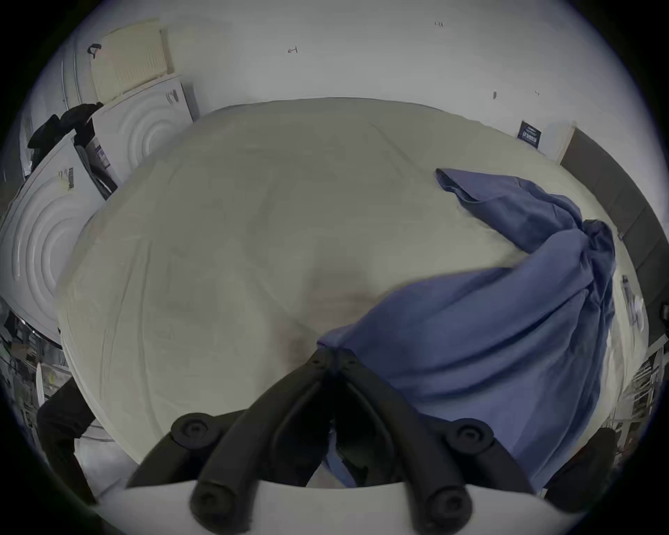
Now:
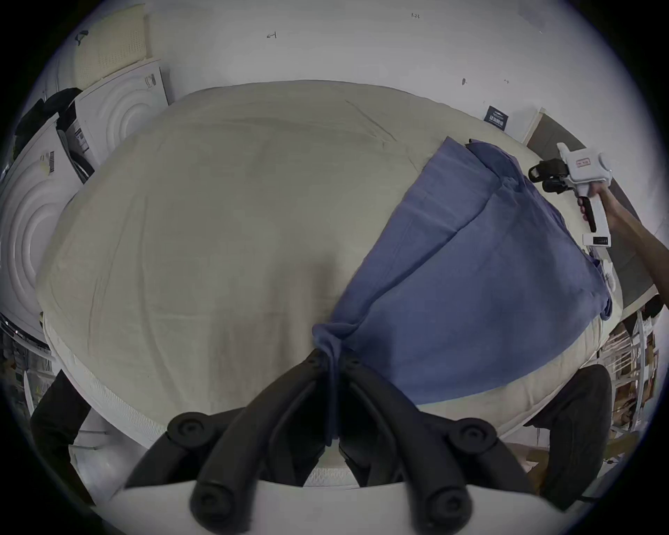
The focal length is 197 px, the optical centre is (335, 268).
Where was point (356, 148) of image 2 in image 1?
[377, 197]
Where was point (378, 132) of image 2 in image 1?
[406, 169]
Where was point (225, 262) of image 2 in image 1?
[215, 358]
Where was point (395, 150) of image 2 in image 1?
[425, 198]
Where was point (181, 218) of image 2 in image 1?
[176, 287]
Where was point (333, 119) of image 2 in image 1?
[353, 153]
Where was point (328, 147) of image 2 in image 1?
[343, 197]
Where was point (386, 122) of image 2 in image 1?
[415, 152]
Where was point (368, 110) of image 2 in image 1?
[394, 136]
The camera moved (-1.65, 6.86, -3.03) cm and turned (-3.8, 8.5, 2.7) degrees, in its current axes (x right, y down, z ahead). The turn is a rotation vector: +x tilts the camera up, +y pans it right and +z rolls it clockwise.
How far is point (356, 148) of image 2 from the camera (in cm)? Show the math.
Match in image 1: (377, 197)
Lens distortion: too large to triangulate
Estimated depth: about 23.0 cm
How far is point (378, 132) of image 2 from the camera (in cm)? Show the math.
Match in image 1: (406, 169)
Lens distortion: too large to triangulate
Estimated depth: about 26.7 cm
